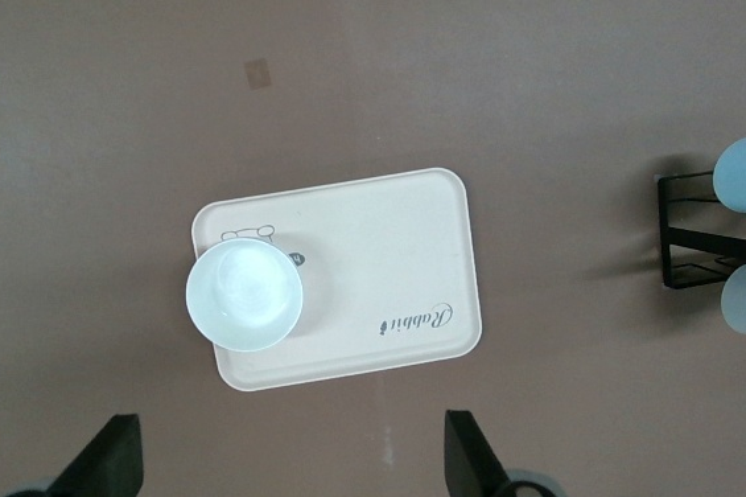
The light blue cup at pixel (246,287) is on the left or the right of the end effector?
Left, as far as I can tell.
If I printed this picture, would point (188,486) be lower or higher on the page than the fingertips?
In the picture, point (188,486) appears lower than the fingertips.
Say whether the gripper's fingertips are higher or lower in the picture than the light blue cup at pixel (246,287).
In the picture, the gripper's fingertips appear lower than the light blue cup at pixel (246,287).
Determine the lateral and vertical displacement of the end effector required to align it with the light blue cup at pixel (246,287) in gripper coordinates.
Move 8.0 cm to the left and 3.8 cm down.
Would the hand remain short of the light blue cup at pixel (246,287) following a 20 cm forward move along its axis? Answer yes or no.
yes
